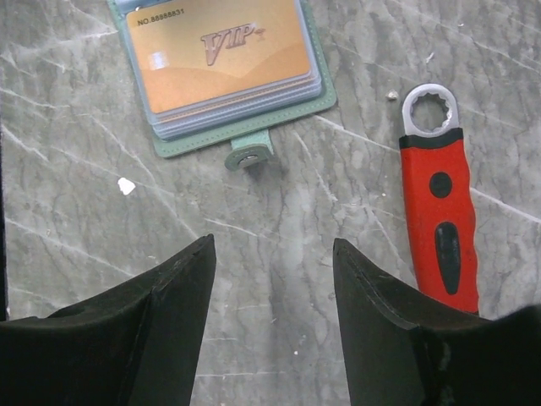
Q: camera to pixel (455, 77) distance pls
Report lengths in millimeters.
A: 201 mm.
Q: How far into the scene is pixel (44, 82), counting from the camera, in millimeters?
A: 211 mm.
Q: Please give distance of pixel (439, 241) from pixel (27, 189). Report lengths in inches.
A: 9.3 in.
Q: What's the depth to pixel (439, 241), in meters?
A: 0.195 m.
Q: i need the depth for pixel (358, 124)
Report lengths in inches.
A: 8.1 in.
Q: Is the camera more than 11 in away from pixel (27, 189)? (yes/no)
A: No.
